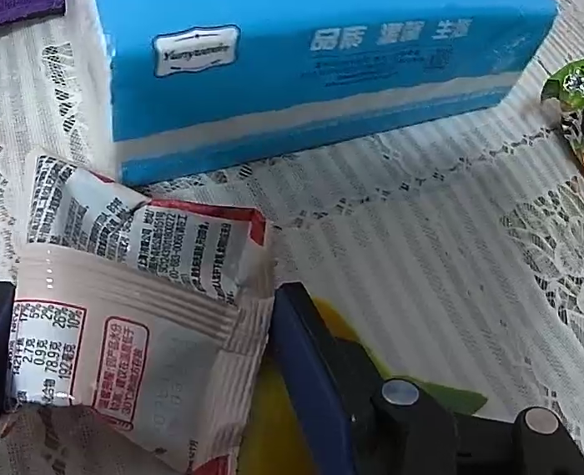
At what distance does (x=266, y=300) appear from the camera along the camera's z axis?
116 millimetres

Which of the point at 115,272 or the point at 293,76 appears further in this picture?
the point at 293,76

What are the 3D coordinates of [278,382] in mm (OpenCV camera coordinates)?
(-2, 35, 120)

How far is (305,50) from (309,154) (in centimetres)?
4.8

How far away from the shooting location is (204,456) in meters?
0.105

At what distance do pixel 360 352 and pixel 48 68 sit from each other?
142 mm

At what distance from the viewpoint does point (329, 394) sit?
0.085 metres

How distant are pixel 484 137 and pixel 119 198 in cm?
14.3

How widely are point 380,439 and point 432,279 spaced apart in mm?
77

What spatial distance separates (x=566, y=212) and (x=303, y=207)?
0.107 metres

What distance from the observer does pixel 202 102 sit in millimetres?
118

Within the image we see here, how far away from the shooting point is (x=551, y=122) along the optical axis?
0.206m

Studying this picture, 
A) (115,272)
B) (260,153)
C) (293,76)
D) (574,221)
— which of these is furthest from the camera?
(574,221)

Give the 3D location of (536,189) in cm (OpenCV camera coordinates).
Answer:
(9.4, -1.4, 18.0)

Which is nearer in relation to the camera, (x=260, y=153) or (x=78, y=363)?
(x=78, y=363)

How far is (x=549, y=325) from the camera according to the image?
0.148m

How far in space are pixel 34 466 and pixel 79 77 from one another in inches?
4.71

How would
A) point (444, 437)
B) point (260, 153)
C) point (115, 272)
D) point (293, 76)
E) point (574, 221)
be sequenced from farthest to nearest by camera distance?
point (574, 221) > point (260, 153) > point (293, 76) > point (115, 272) > point (444, 437)

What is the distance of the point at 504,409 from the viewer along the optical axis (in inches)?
5.09

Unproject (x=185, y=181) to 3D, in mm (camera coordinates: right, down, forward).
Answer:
(-31, -16, 146)

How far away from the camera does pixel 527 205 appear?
174 millimetres

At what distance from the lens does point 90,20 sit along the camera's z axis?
4.20 inches

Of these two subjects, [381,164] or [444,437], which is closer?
[444,437]
